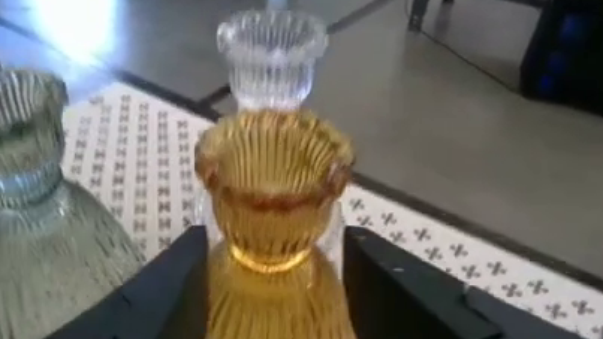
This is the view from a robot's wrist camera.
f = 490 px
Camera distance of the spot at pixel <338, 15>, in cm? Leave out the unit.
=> 299.0
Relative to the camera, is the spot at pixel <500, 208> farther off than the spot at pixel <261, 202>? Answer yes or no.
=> Yes
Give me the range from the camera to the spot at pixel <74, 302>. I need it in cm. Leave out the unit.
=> 15.3
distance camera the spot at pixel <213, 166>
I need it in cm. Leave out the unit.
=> 11.0
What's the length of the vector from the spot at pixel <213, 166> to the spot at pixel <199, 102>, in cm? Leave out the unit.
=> 208.9
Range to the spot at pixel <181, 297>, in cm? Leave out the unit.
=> 7.1
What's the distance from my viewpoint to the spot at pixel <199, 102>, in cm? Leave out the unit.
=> 213.1
